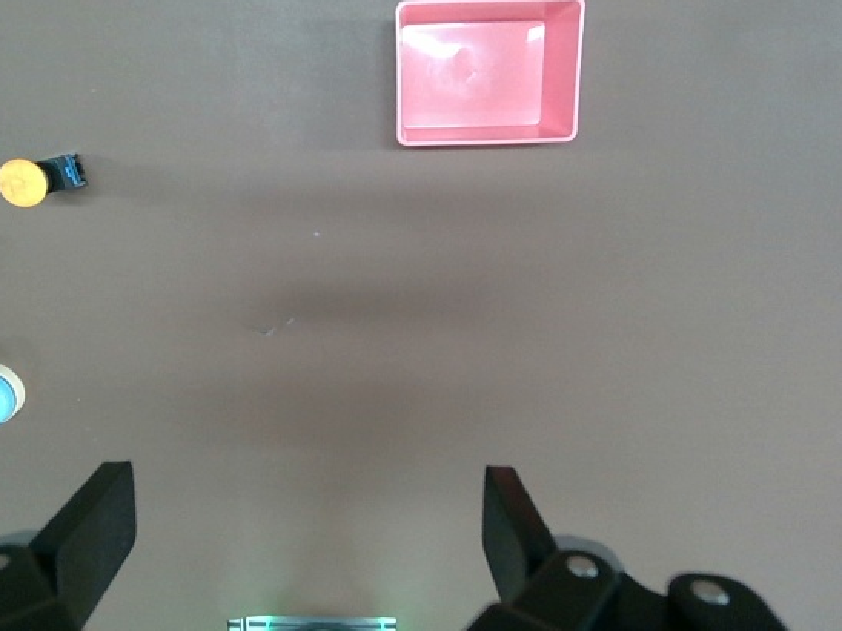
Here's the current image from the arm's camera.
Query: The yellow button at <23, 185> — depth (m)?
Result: 0.474 m
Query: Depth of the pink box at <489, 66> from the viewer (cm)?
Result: 52.7 cm
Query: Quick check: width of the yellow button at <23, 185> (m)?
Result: 0.040 m
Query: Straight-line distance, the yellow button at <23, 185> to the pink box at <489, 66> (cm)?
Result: 40.5 cm
